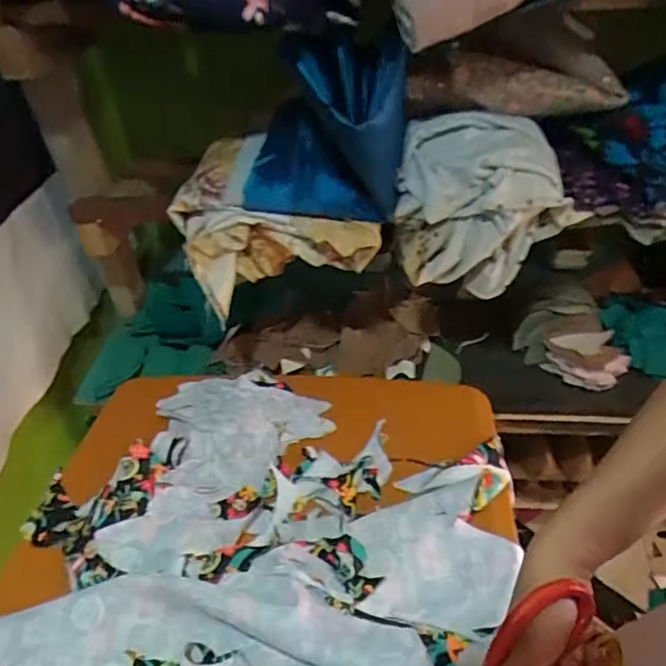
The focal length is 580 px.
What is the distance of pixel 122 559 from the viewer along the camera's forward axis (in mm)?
540

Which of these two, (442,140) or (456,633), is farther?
(442,140)

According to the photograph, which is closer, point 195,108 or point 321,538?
point 321,538

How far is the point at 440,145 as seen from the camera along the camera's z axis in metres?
0.666

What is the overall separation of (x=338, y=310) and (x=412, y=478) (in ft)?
1.417

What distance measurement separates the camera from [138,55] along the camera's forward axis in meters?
0.721

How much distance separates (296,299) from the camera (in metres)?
0.918

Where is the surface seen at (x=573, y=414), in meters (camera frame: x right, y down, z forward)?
(0.321, 0.108, 0.776)

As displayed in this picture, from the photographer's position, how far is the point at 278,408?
0.679 metres

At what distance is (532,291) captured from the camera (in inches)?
35.11

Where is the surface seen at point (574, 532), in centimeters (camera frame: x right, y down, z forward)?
(15.9, 13.1, 38.3)

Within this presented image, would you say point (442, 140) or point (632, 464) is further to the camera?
point (442, 140)

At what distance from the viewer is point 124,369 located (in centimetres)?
87.9

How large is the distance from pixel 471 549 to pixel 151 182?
0.766 m

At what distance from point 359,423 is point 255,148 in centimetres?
38.4

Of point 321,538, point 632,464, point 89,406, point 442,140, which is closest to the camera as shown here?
point 632,464

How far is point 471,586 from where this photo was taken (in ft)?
1.658

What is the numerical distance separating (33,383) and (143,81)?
456 millimetres

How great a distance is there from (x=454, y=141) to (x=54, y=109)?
0.516 meters

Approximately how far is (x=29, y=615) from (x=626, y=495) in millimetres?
475

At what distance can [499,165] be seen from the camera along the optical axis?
2.053 ft

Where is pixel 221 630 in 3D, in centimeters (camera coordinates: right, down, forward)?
(-9.2, 24.7, 48.3)

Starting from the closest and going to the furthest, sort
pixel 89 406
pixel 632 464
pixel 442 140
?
pixel 632 464 < pixel 442 140 < pixel 89 406
